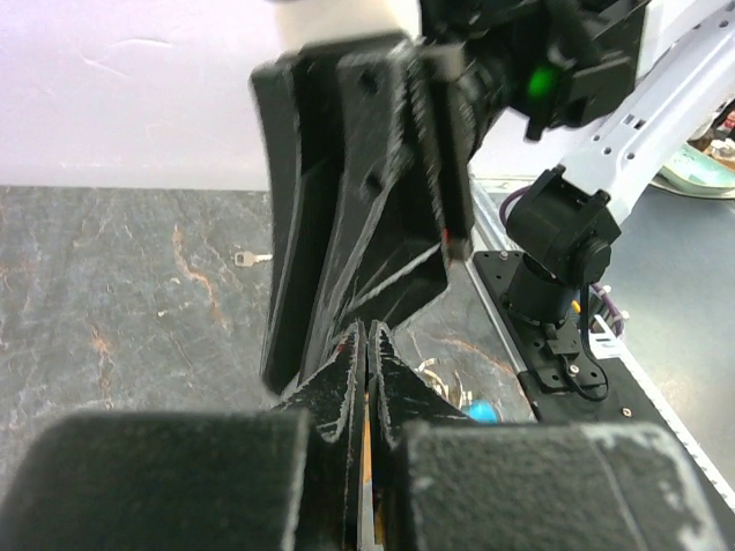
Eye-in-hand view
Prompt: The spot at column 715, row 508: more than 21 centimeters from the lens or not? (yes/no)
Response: yes

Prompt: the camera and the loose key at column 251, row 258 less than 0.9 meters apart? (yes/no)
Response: yes

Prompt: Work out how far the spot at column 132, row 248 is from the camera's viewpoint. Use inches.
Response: Estimated at 19.4 inches.

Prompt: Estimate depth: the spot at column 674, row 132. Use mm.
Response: Roughly 353 millimeters.

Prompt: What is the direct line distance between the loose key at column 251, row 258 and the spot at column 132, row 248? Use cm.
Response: I get 12.8 centimeters.

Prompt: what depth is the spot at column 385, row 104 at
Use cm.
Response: The depth is 14.1 centimeters.

